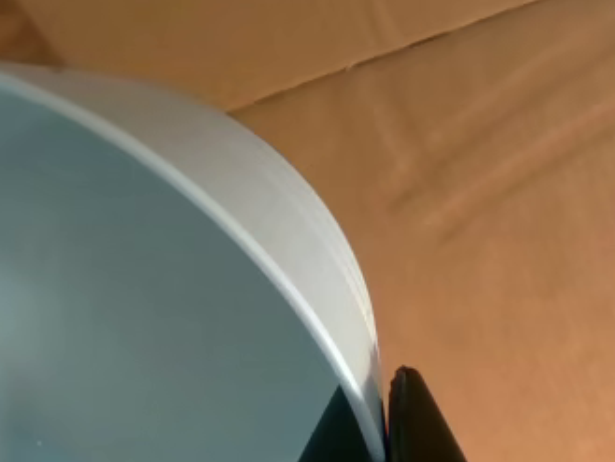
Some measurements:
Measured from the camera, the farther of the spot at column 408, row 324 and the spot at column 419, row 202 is the spot at column 408, row 324.
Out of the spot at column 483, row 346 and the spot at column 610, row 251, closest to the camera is the spot at column 610, row 251.
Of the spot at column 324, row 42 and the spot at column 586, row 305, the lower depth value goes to the spot at column 324, row 42.
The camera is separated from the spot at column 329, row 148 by 31.4 cm.
